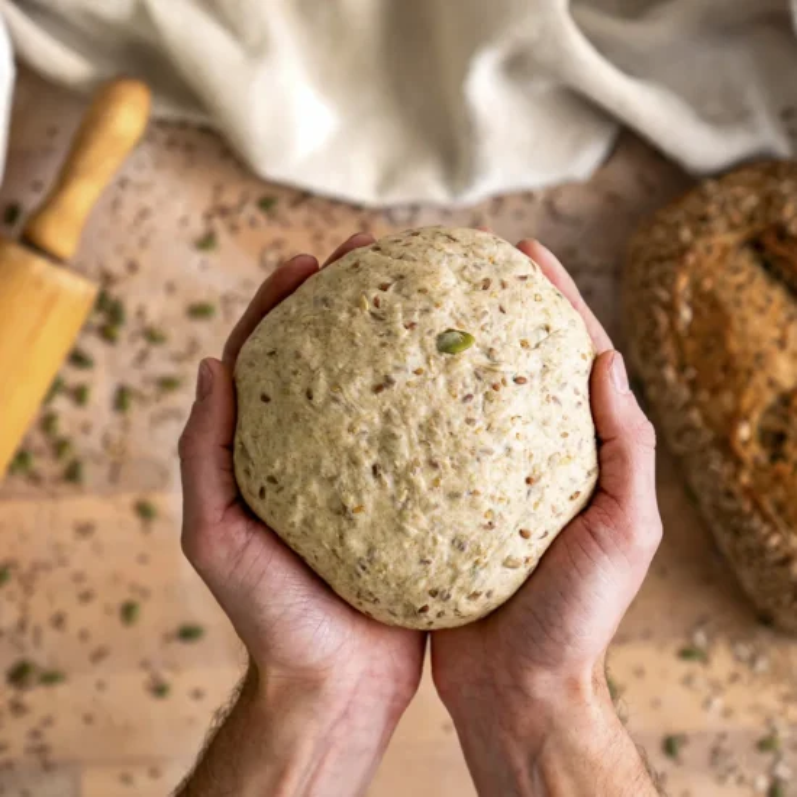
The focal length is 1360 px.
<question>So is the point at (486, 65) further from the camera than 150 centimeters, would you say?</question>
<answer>nope</answer>
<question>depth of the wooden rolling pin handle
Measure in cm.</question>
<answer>Estimated at 70.0 centimeters.</answer>
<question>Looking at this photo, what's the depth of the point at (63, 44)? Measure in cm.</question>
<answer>The point at (63, 44) sits about 74.3 centimeters away.</answer>
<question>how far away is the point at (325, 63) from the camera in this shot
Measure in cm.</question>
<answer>74.3 centimeters or so.</answer>
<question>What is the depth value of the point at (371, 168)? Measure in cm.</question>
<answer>I'd estimate 74.7 centimeters.</answer>
